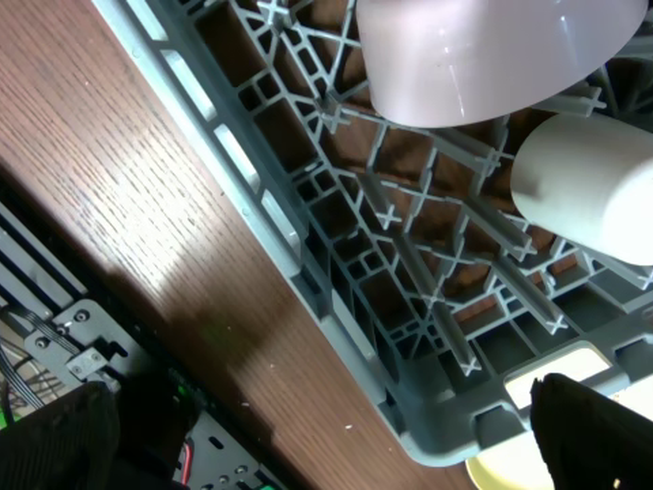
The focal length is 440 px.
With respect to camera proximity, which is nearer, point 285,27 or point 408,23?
point 408,23

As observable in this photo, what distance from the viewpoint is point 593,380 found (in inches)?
10.34

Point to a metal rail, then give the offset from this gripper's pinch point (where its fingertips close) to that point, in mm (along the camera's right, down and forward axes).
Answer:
(2,272), offset (-218, -15, 198)

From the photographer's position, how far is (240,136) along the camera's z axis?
0.761 ft

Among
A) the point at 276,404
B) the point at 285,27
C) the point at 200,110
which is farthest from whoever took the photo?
the point at 276,404

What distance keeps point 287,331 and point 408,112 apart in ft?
0.70

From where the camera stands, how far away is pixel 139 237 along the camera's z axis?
31.2 cm

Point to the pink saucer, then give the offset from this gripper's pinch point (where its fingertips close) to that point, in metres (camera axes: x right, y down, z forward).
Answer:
[493,55], offset (0.062, -0.101, 0.062)

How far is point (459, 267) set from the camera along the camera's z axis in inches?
12.90

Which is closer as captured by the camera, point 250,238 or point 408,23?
point 408,23

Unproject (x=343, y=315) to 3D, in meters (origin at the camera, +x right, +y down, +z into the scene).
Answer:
(0.010, 0.040, 0.253)

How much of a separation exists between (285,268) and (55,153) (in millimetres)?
189

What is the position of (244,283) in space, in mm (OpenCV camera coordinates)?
(-62, 29, 329)

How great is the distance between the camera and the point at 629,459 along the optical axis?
2.46 inches

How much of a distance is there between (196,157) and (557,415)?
265 mm

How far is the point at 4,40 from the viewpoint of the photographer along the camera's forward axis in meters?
0.26

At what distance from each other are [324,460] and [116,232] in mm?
270

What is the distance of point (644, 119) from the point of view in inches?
10.45

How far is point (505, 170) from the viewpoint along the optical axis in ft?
0.96
